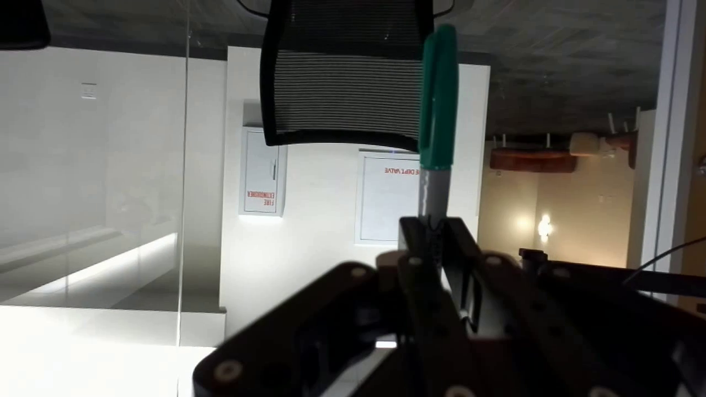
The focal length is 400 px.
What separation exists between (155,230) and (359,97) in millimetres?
3352

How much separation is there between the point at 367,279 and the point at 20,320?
428.7 cm

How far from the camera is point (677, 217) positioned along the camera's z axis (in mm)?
1467

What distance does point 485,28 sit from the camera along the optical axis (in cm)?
291.2

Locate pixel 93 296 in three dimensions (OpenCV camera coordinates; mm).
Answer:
(-2434, 895, 3744)

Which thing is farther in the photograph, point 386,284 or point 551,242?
point 551,242

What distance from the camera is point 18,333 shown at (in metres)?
3.272

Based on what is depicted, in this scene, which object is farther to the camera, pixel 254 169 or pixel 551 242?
pixel 551 242

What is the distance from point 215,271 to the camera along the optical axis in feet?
12.505

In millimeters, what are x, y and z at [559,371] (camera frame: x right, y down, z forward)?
(38, 32, 75)

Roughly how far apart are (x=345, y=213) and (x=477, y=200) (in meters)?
1.222

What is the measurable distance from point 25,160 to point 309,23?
3.905 meters

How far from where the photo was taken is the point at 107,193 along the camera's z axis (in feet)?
12.235

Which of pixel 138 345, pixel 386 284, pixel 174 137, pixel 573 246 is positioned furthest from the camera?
pixel 573 246

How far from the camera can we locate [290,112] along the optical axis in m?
1.106

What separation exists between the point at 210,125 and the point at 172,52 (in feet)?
2.657

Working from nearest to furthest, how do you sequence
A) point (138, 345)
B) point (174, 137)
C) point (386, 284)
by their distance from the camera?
1. point (386, 284)
2. point (138, 345)
3. point (174, 137)

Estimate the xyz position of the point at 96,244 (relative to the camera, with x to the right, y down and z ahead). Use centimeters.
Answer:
(-240.8, 41.5, 374.1)

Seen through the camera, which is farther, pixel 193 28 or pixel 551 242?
pixel 551 242

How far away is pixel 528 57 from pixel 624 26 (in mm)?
807

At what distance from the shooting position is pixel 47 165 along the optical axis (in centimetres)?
367.4

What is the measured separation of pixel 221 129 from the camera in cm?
374.7

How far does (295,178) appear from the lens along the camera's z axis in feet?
11.823
